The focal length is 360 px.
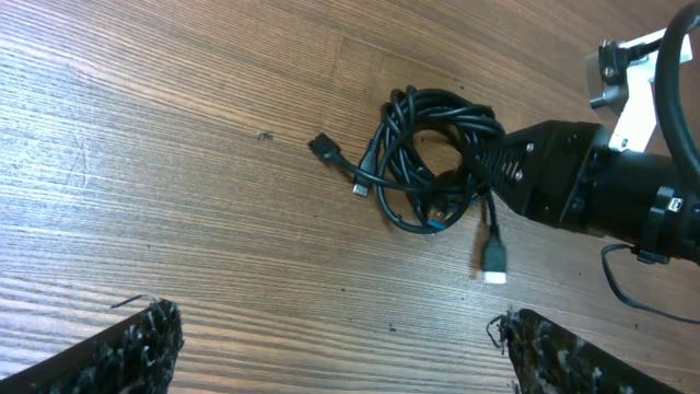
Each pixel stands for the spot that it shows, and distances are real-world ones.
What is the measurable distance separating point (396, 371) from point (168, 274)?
18.4 cm

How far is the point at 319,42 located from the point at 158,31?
0.114 meters

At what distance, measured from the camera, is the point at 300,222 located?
26.1 centimetres

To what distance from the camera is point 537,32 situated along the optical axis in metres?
0.374

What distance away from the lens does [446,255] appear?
1.000ft

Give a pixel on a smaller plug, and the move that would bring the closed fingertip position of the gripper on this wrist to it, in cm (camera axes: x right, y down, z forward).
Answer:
[326, 147], offset (-1.7, -7.2, 17.6)

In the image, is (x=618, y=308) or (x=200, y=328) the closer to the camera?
(x=200, y=328)

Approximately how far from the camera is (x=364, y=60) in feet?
0.962

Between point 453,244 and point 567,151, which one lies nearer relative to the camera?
point 567,151

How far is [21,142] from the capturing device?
8.06 inches

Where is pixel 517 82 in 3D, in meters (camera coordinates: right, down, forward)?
(0.169, -0.116, 0.355)

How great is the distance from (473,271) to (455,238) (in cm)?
3.5

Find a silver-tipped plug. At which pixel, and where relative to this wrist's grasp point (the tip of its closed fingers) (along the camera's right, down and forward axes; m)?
(494,264), offset (0.132, 0.027, 0.227)

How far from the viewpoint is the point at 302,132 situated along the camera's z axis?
26.8cm

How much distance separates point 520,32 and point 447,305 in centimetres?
28.6

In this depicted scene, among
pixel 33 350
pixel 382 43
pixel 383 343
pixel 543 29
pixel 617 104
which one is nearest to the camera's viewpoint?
pixel 33 350

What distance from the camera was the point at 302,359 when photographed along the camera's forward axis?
25.2 cm

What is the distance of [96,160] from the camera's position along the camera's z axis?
217mm

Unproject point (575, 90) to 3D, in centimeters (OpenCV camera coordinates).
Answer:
(24.8, -11.9, 38.7)
